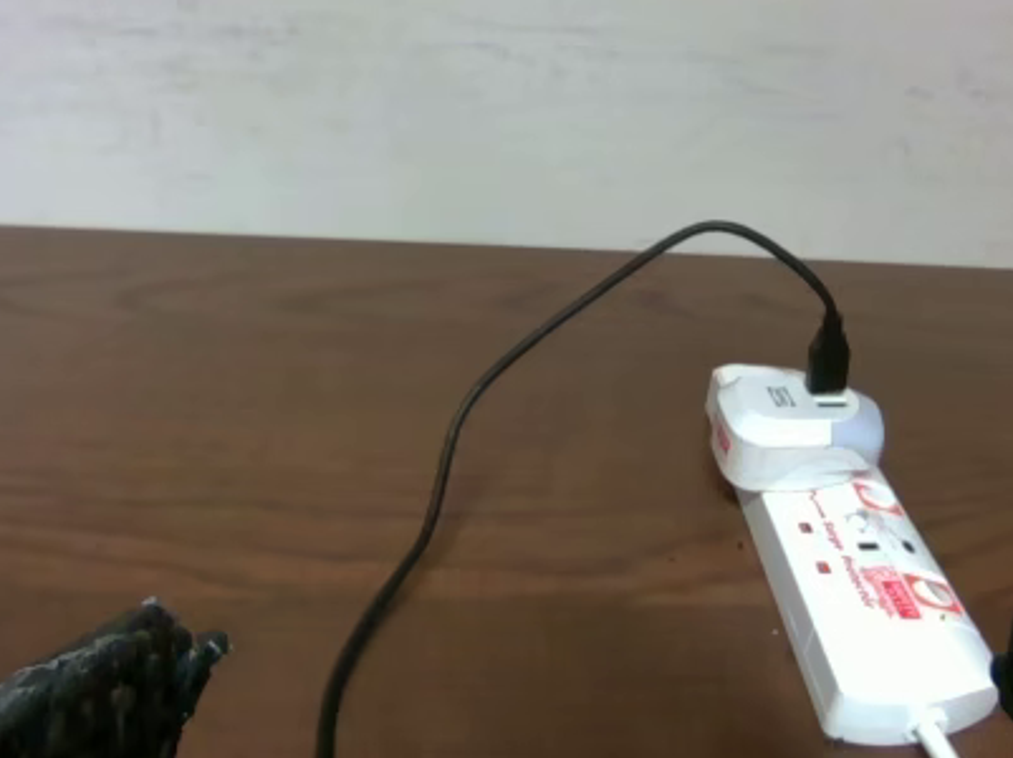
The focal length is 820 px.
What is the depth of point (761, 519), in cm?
34.8
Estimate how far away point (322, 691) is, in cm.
28.3
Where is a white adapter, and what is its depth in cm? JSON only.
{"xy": [893, 653], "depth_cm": 28.1}
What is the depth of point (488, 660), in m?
0.30
